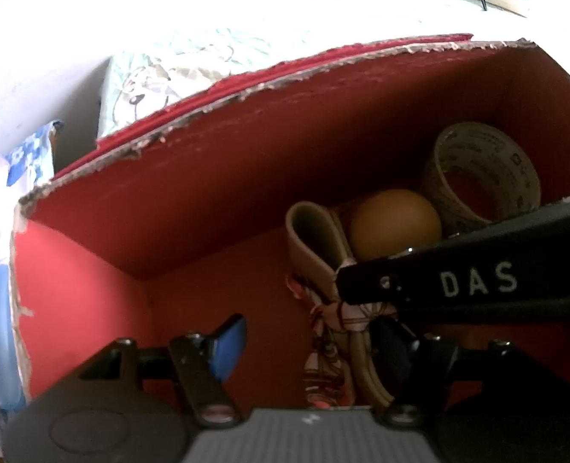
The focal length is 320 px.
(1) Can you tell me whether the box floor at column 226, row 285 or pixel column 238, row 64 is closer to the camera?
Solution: The box floor at column 226, row 285
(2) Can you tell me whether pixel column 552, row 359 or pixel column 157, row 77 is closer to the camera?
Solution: Pixel column 552, row 359
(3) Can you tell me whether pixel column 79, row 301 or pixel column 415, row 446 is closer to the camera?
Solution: Pixel column 415, row 446
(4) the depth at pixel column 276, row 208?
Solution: 21 centimeters
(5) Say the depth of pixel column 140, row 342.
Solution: 18 centimeters
